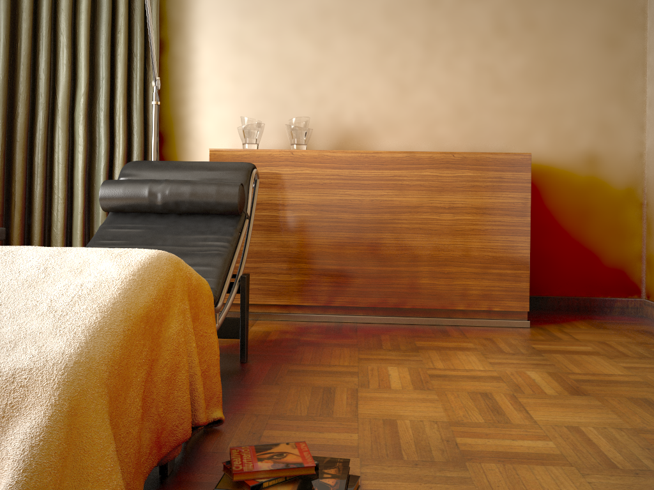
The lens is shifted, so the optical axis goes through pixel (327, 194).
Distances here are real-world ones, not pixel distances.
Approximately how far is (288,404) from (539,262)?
210cm

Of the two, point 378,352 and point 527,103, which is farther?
point 527,103

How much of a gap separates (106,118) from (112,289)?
2.15m

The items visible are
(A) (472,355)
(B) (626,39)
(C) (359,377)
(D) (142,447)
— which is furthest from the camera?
(B) (626,39)

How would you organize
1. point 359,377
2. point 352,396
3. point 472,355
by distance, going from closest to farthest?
point 352,396, point 359,377, point 472,355

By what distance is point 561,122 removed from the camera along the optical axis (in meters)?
3.31

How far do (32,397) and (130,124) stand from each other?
8.11 feet

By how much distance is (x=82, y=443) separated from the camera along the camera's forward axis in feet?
2.89

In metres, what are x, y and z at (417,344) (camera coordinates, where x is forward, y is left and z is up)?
(2.52, -0.40, -0.67)

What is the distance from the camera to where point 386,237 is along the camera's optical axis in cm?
292

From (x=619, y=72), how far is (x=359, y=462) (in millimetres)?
2875

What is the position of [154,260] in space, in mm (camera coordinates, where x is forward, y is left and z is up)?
(1258, 384, -148)

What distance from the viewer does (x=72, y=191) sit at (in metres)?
2.99

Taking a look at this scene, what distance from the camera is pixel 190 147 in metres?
3.43

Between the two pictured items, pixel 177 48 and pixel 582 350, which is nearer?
pixel 582 350

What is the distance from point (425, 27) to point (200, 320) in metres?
2.46

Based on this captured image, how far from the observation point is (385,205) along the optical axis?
2.92 m

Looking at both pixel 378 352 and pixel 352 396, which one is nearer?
pixel 352 396

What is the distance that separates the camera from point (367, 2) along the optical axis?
3.38m

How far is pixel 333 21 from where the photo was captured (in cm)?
339

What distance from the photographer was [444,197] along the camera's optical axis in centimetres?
291

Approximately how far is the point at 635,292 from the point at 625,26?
5.11 feet

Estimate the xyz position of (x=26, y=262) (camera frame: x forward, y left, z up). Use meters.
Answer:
(1.21, 0.65, -0.15)
